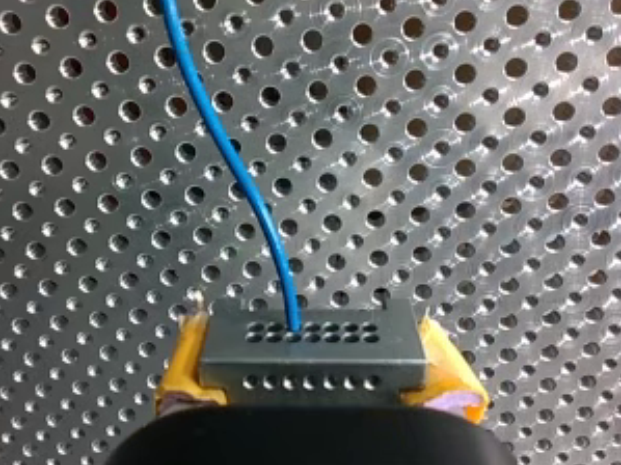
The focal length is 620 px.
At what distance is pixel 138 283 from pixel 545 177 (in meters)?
0.194

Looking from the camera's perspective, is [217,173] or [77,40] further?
[217,173]

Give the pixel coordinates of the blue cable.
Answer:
[223,140]

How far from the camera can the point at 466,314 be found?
0.304m

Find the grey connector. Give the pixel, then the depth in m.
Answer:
[312,356], 0.114 m

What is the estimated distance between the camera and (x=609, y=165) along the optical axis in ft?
0.894

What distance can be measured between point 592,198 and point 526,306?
6.0 cm

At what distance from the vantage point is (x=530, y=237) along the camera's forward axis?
28.7 cm

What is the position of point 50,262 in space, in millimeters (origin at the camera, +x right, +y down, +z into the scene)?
(-124, 14, 297)

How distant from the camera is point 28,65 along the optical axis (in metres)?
0.264

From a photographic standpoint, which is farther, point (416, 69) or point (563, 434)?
point (563, 434)

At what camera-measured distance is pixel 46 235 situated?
29.2 centimetres

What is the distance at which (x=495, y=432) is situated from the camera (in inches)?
13.10

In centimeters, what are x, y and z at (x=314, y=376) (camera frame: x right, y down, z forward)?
(0.1, 2.7, 11.5)

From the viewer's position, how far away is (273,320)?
0.123 m

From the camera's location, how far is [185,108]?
273 mm

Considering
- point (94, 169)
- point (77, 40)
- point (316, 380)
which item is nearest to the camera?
point (316, 380)

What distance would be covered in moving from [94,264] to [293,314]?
20.3cm
